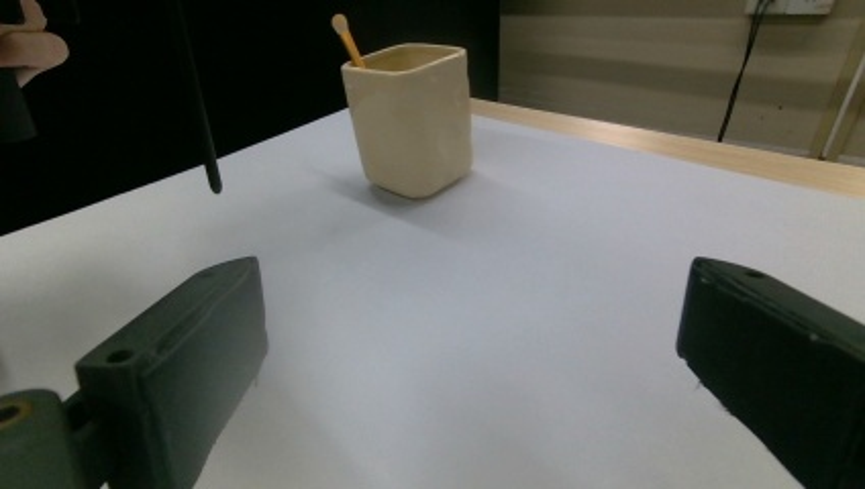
Does the cream cup have a width larger than 20 cm?
no

From this vantage point, how far off is the cream cup? I need it in cm.
around 33.7 cm

